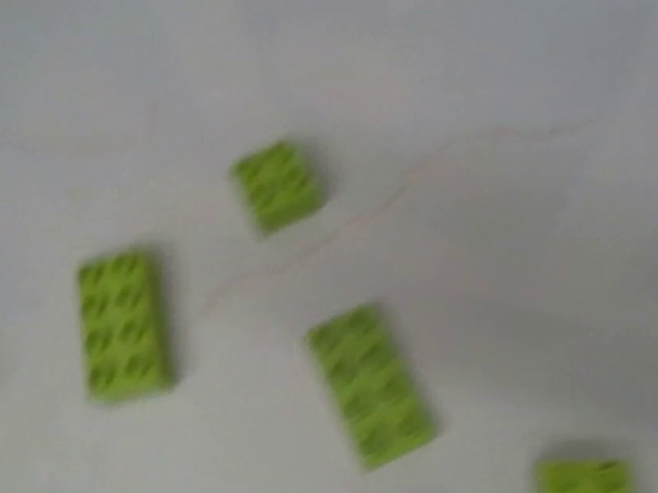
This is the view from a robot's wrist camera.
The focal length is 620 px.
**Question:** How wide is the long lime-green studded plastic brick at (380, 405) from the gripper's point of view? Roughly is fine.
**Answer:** 3cm

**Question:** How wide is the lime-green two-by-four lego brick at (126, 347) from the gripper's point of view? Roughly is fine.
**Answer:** 3cm

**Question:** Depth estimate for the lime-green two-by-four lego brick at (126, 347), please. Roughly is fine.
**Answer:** 26cm

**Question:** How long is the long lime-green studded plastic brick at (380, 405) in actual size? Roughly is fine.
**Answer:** 6cm

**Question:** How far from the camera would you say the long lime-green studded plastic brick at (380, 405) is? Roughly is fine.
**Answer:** 25cm

